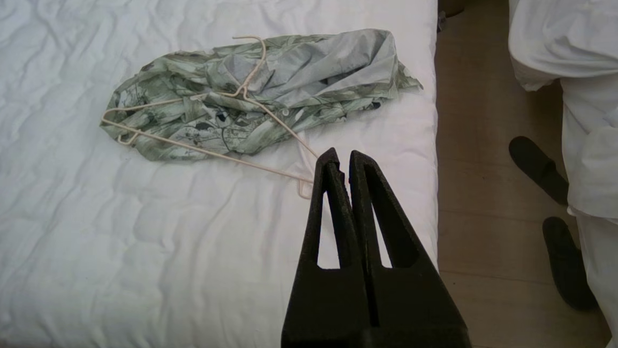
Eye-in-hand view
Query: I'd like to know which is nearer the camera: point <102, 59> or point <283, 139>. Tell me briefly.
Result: Looks like point <283, 139>.
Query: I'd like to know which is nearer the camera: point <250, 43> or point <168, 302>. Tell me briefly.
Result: Looks like point <168, 302>.
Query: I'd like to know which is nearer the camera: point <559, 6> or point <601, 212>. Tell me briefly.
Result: Looks like point <601, 212>.
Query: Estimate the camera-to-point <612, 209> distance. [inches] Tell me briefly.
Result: 25.5 inches from the camera.
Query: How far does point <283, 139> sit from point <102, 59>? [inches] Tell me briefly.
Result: About 15.6 inches.
